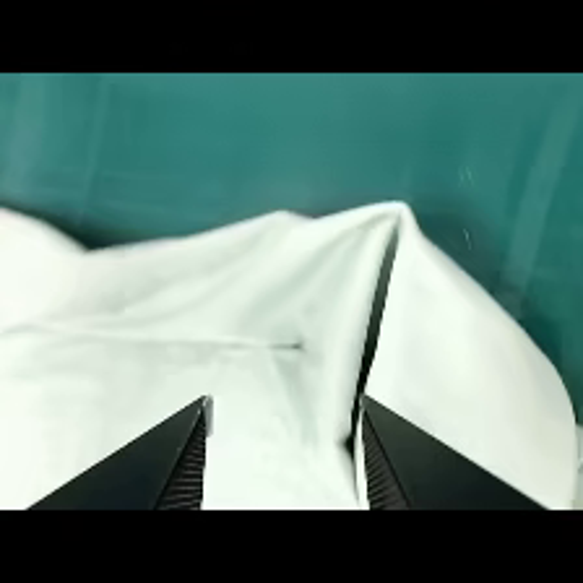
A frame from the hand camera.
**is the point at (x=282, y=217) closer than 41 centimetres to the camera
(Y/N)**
Y

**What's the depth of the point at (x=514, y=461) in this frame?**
The z-distance from the camera to the point at (x=514, y=461) is 26.5 centimetres.

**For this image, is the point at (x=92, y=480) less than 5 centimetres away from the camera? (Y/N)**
N

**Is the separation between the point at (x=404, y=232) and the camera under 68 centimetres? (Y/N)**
Y

